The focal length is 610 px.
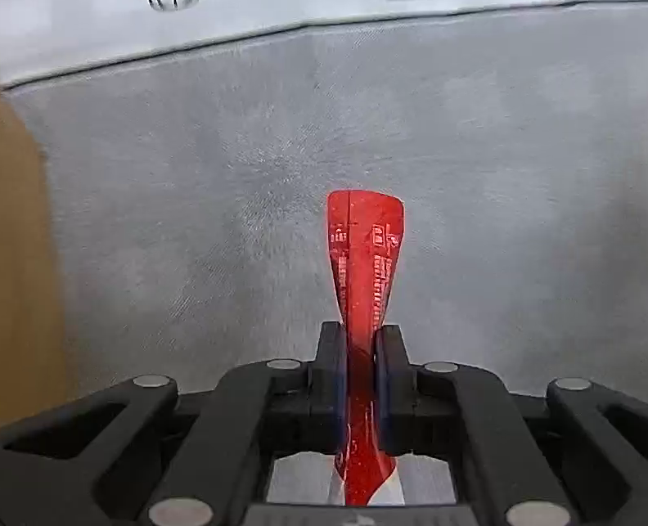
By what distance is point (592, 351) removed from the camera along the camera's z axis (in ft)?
0.89

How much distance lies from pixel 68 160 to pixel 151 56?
76 millimetres

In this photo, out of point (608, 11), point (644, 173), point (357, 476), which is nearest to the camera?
point (357, 476)

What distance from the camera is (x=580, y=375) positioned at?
0.27 metres

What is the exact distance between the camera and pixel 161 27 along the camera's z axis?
0.33 m

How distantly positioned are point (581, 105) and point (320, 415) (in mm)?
290

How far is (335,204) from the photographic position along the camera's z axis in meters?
0.17

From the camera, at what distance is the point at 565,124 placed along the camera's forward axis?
31.6 centimetres

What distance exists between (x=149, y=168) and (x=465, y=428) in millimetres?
250

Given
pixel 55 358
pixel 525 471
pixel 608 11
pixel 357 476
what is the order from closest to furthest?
pixel 525 471, pixel 357 476, pixel 55 358, pixel 608 11

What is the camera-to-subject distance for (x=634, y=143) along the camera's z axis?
0.31 metres

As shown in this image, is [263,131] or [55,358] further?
[263,131]

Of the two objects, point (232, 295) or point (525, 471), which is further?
point (232, 295)

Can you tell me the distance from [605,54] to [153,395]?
0.35 meters

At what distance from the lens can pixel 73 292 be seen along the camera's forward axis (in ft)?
0.90

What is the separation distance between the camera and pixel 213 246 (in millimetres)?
284

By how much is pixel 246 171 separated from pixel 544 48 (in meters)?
0.19

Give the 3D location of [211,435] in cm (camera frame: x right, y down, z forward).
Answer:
(-1.6, 2.4, 8.1)

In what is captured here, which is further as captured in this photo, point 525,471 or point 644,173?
point 644,173

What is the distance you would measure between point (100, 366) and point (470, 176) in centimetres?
20.2

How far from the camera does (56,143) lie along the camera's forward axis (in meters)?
0.30

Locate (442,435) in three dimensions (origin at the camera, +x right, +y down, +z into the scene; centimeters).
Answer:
(2.0, 3.0, 10.1)

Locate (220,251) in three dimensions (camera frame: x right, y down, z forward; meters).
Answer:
(-0.048, -0.005, 0.284)
